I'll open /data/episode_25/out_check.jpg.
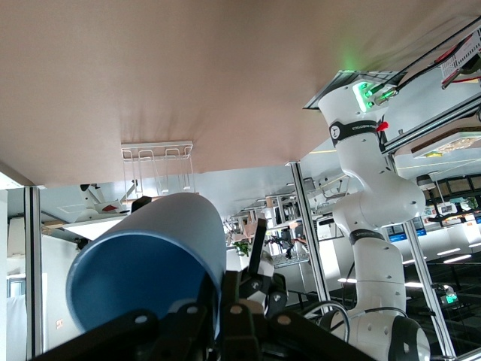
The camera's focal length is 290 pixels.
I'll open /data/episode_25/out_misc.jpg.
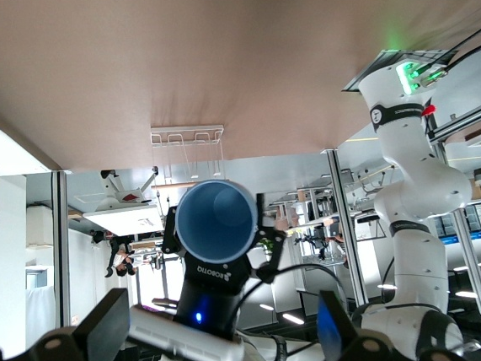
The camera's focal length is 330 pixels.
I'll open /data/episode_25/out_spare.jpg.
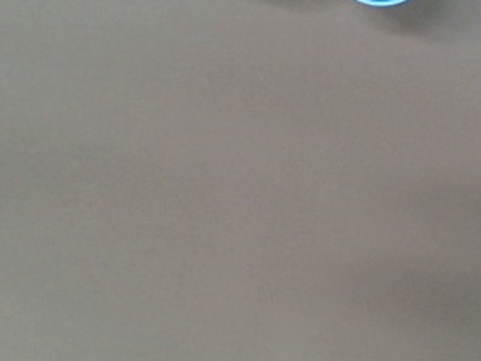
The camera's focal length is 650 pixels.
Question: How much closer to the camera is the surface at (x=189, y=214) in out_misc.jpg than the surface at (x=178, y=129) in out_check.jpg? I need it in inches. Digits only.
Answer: 21.8

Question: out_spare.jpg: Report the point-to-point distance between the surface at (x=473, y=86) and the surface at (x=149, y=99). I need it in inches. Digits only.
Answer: 11.1

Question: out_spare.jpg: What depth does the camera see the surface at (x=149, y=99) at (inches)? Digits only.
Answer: 22.6

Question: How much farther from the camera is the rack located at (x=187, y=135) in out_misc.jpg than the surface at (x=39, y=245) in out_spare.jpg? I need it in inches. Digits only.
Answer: 17.6

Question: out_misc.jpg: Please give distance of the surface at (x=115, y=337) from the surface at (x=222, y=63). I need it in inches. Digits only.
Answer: 26.0

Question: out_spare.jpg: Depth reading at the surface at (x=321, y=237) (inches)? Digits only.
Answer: 23.3

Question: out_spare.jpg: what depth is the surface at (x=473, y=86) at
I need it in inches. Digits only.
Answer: 21.2

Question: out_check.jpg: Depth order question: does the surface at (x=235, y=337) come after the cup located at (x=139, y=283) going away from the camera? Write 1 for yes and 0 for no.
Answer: 0

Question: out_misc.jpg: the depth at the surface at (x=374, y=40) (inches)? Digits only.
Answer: 27.6

